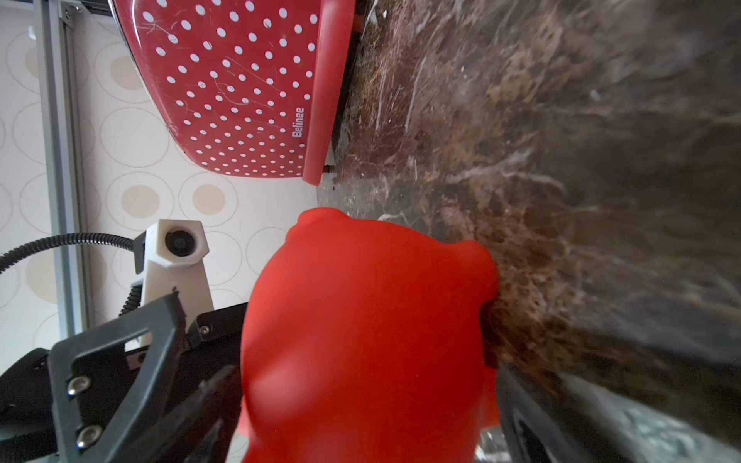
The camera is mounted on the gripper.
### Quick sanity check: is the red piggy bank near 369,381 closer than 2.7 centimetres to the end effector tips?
yes

